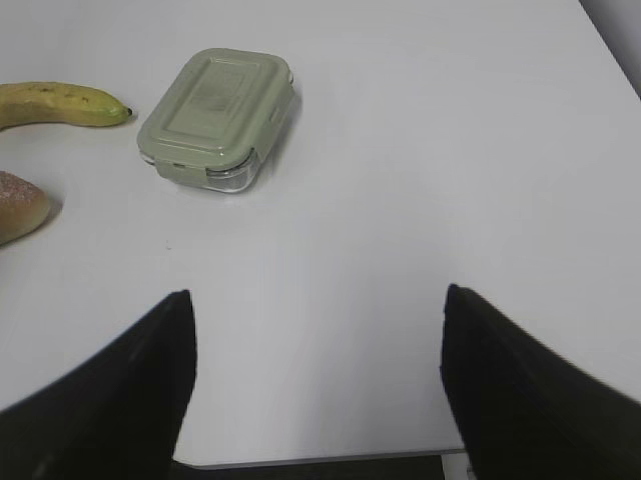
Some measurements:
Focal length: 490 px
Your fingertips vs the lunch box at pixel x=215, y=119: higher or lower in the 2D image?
lower
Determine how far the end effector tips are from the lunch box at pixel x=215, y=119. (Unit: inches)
12.5
